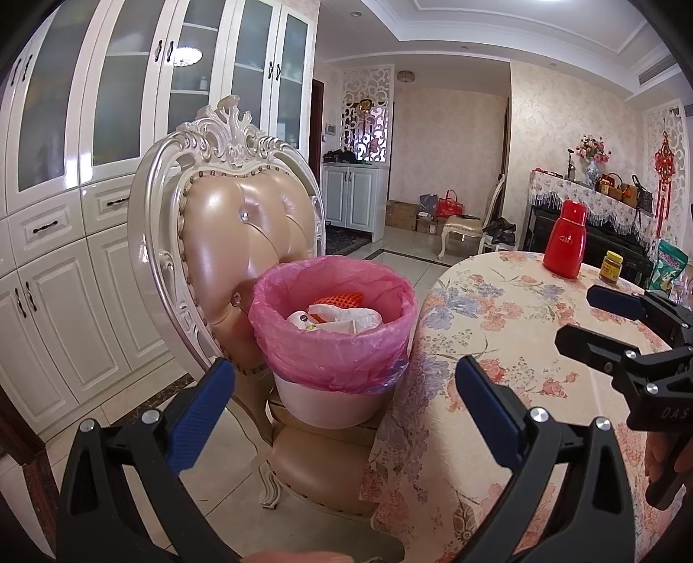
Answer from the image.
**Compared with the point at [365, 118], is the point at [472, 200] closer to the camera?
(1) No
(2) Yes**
1

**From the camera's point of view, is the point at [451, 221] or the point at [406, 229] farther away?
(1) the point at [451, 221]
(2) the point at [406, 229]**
2

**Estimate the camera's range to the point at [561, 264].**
0.6 m

